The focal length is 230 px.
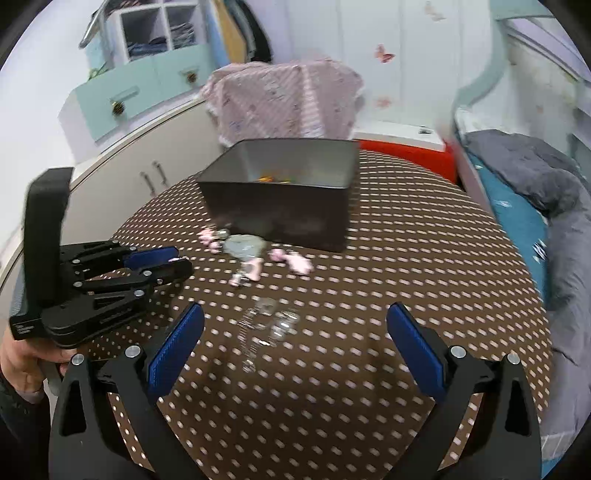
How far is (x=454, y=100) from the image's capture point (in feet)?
3.312

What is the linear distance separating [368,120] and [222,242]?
4.938 feet

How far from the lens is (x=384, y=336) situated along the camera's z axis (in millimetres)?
145

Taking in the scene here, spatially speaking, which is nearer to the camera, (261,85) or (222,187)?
(222,187)

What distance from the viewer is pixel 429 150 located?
3.510 ft

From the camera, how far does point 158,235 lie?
0.849ft

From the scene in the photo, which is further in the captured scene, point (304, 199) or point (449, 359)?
point (304, 199)

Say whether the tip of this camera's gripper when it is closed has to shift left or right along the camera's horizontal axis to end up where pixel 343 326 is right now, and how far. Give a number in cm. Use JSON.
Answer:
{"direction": "right", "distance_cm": 3.4}

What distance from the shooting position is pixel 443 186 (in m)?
0.252

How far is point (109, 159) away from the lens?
1.732 feet

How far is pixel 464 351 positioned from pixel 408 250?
0.473 ft

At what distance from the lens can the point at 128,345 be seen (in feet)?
0.505

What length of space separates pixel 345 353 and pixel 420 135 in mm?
1430

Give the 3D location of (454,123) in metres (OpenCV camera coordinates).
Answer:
(1.056, -0.775, 1.082)

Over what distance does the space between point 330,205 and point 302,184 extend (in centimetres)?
2.6

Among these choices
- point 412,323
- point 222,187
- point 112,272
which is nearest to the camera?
point 412,323

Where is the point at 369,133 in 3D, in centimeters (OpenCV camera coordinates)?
(44.2, -63.0, 119.1)

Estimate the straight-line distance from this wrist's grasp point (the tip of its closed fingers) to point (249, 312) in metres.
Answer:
0.061

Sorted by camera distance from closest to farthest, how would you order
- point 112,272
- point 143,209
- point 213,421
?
1. point 213,421
2. point 112,272
3. point 143,209

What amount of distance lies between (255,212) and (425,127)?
157.7 cm

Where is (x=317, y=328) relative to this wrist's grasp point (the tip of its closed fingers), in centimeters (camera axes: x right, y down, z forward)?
(1.6, 2.7, 2.8)

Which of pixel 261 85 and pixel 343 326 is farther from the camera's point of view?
pixel 261 85

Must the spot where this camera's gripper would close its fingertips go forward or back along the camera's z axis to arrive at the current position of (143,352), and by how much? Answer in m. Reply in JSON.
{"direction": "back", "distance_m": 0.067}

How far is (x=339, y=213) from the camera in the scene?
0.172 metres

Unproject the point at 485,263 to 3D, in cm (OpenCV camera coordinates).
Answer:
(19.0, 2.2, 16.7)

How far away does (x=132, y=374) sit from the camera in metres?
0.050

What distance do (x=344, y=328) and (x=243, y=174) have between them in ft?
0.692
